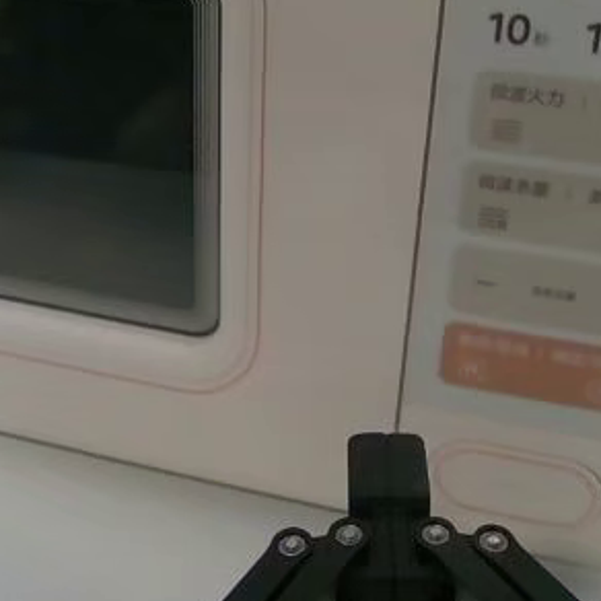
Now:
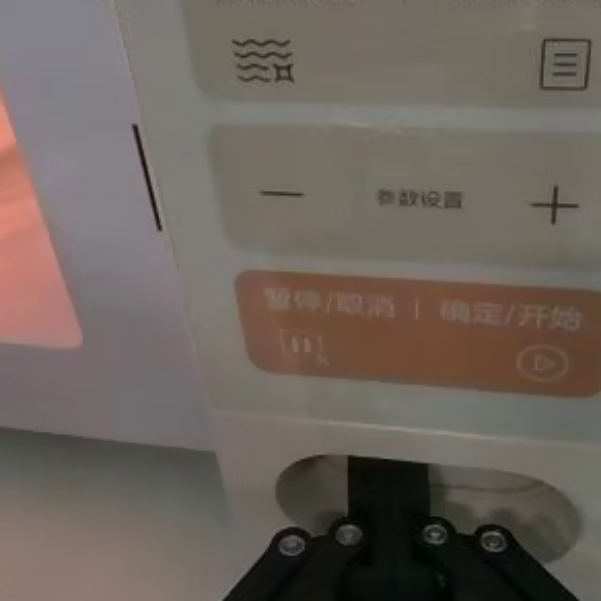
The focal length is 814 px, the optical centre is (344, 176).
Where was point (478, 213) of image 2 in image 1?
[581, 304]
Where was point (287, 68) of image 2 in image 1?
[504, 223]
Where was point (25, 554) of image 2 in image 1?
[228, 510]
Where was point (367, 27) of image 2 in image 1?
[547, 210]
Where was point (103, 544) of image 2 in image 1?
[280, 510]
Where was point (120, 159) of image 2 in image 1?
[402, 255]
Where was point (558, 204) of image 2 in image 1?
out of view
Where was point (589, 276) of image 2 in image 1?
out of view
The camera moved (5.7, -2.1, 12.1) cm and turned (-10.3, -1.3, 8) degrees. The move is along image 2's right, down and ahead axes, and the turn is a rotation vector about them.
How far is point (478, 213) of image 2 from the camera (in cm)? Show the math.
In image 1: (581, 304)
Lens distortion: small
With the camera's turn undone = (581, 304) rotated by (10.3, 1.3, -8) degrees = (604, 122)
Parallax in x = 604 − 478 = 126 px
Pixels from centre = 604 − 344 = 260 px
Depth = (focal length × move right − pixels from centre × move ahead) ÷ parallax = (814 × 5.7 − 260 × 12.1) ÷ 126 = (4639.8 − 3146) ÷ 126 = 1493.8 ÷ 126 = 11.9 cm
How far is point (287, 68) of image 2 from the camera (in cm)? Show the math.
In image 1: (504, 223)
Lens distortion: small
With the camera's turn undone = (504, 223) rotated by (10.3, 1.3, -8) degrees = (519, 52)
Parallax in x = 519 − 287 = 232 px
Pixels from centre = 519 − 344 = 175 px
Depth = (focal length × move right − pixels from centre × move ahead) ÷ parallax = (814 × 5.7 − 175 × 12.1) ÷ 232 = (4639.8 − 2117.5) ÷ 232 = 2522.3 ÷ 232 = 10.9 cm
